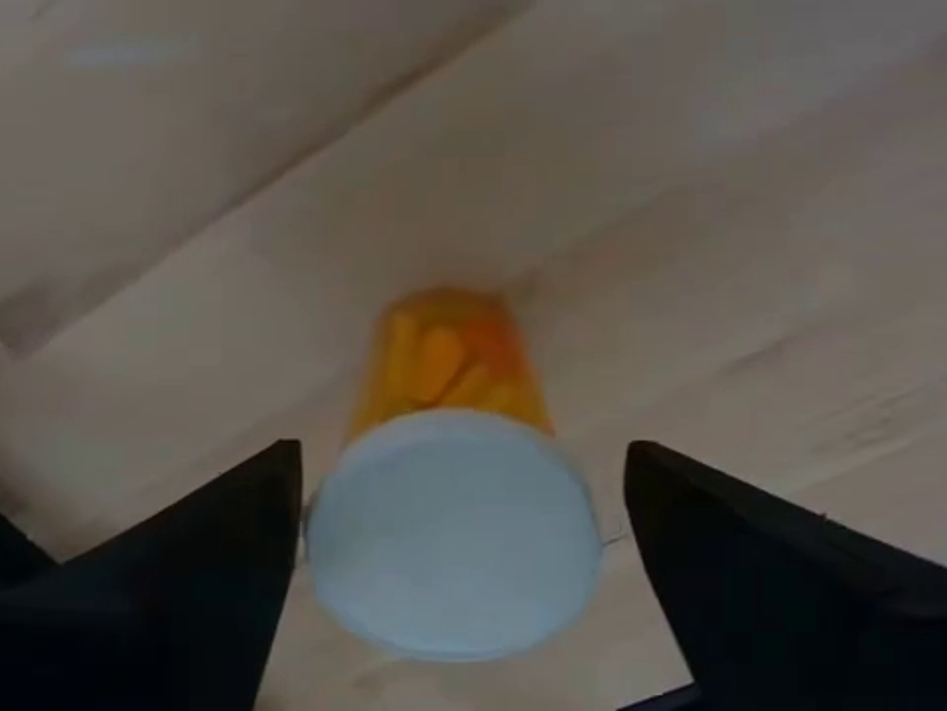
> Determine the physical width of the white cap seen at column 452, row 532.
Approx. 43 mm
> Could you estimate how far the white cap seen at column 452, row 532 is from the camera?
Approx. 95 mm
